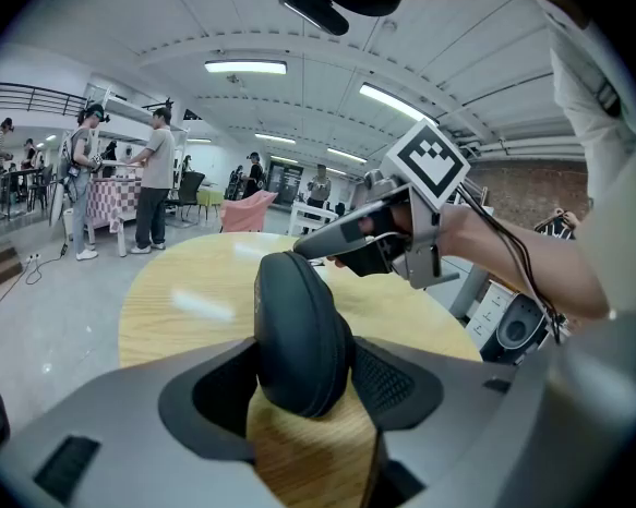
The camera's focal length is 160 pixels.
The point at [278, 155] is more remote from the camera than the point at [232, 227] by 3.16 m.
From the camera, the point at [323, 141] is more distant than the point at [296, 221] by 2.57 m.
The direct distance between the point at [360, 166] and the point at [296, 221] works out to 4.51 m.
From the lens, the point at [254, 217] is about 2.11 m away.
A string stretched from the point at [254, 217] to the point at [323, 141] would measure 4.19 m.
